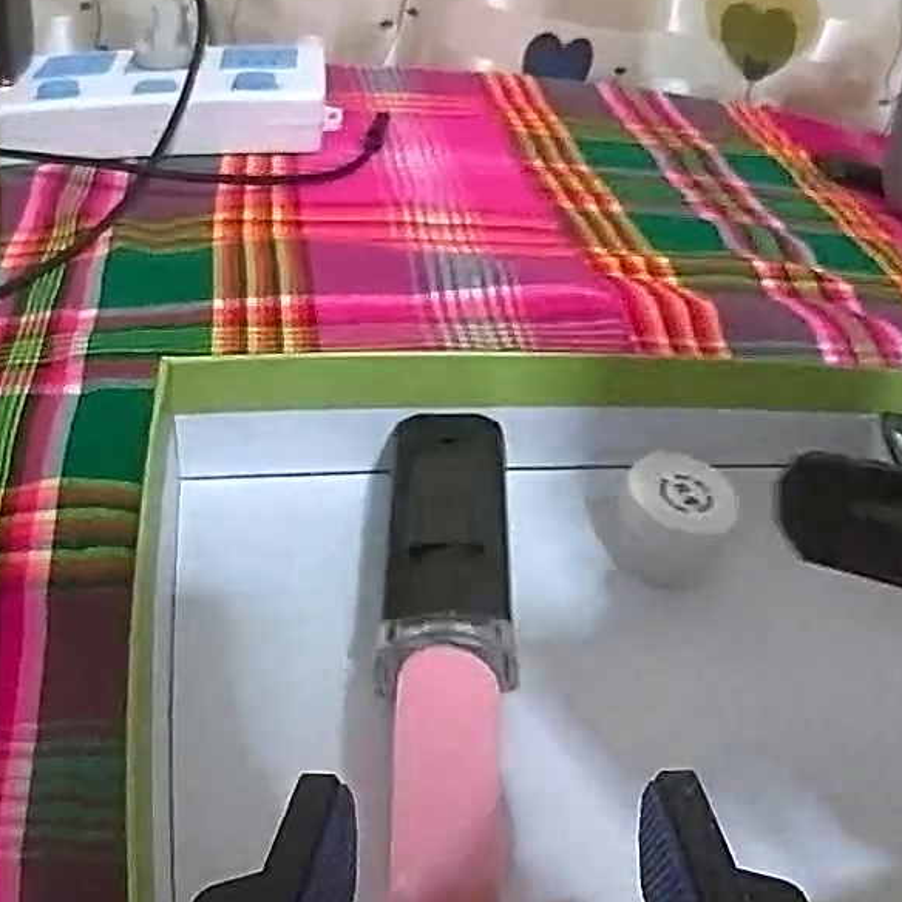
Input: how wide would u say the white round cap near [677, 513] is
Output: 2.6 centimetres.
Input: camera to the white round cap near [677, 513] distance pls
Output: 20.4 centimetres.
